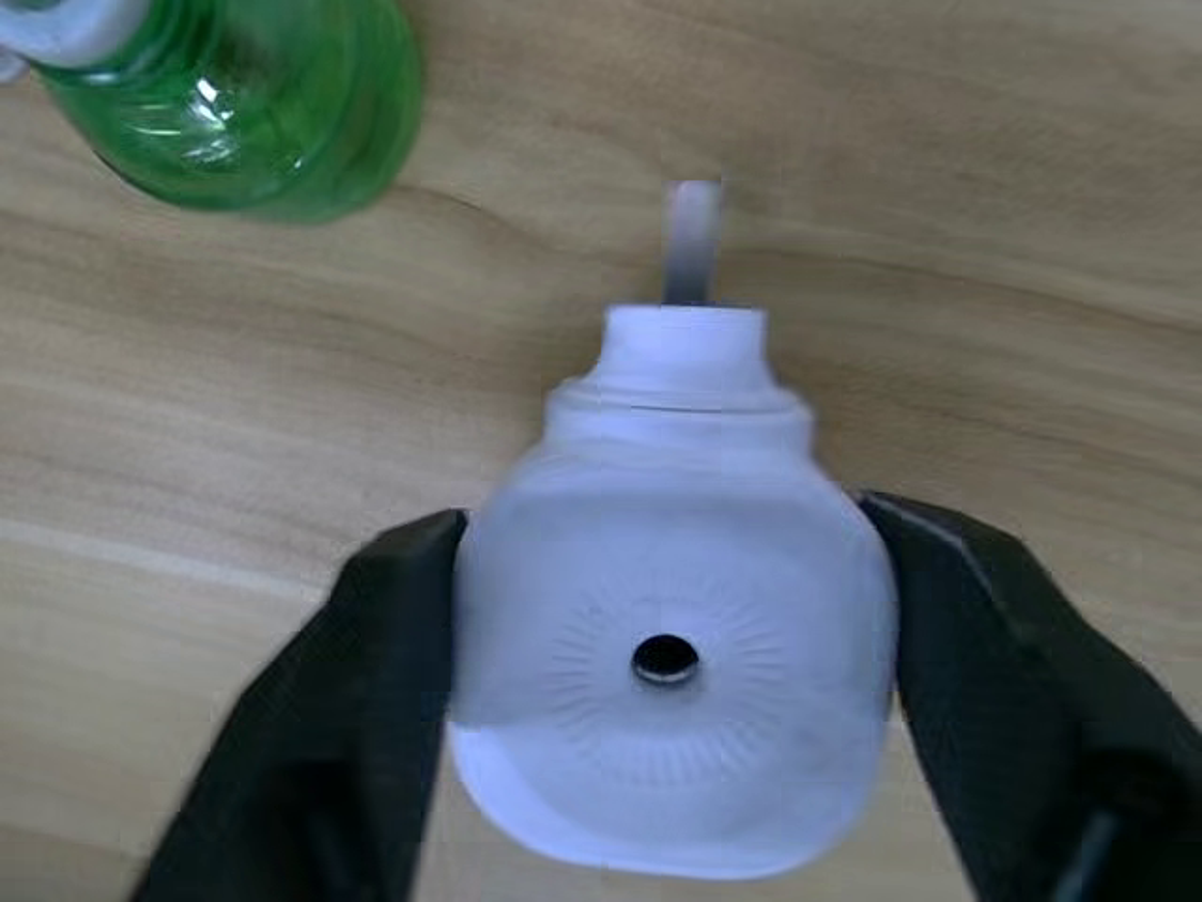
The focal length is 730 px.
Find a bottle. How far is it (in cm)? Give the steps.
Position in the image: (265, 108)
Opposite edges: (62, 109), (417, 109)
Size in pixels = 417 - 62 = 355 px
Real size ≈ 4.7 cm
Distance = focal length · real size / size in pixels = 730 · 4.7 / 355 = 9.7 cm
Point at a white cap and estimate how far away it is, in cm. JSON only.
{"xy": [68, 32], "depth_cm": 7.3}
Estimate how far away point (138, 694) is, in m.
0.144
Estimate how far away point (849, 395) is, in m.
0.119
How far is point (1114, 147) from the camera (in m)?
0.110
